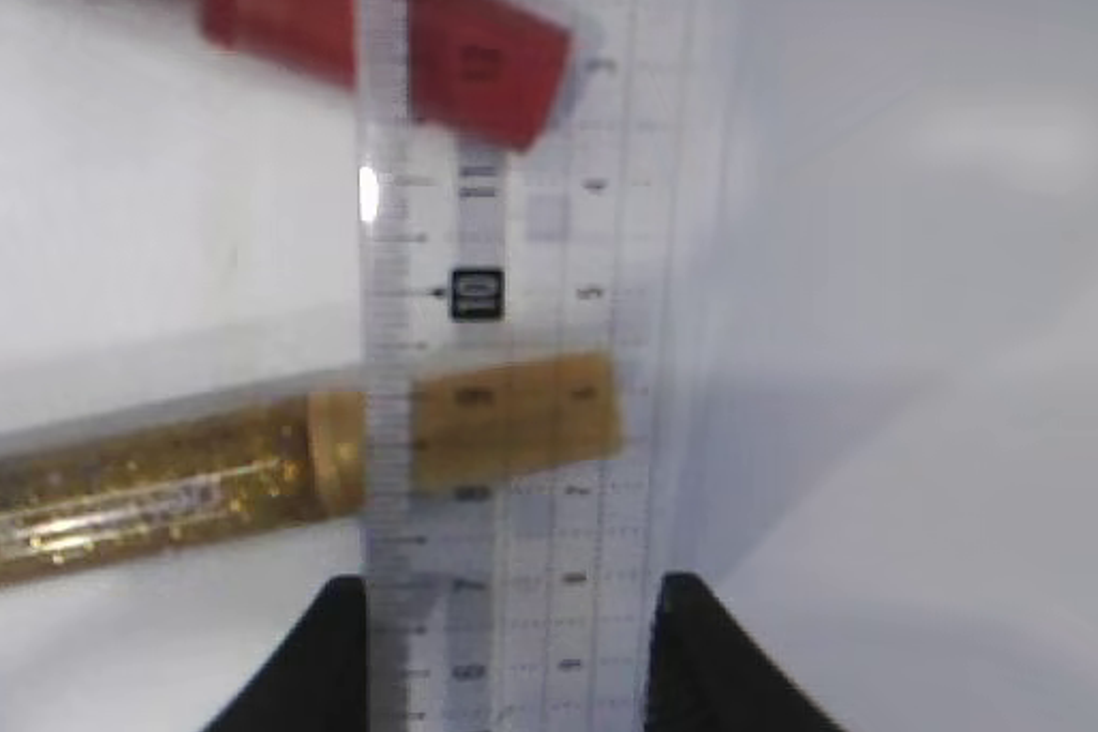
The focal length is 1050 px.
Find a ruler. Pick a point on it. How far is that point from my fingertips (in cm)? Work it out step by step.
Where the fingertips would meet: pixel (506, 605), depth: about 12.1 cm
Ruler: pixel (508, 596), depth: about 12.1 cm
Ahead = object depth - fingertip depth = 12.1 - 12.1 = 0.0 cm
Right of the fingertips: about 0.0 cm
Down from the fingertips: about -0.1 cm
Total distance = sqrt(ahead^2 + right^2 + down^2) = sqrt(0.0^2 + 0.0^2 + (-0.1)^2) = 0.1 cm
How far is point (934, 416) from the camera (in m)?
0.128
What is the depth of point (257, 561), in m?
0.128
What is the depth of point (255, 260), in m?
0.116
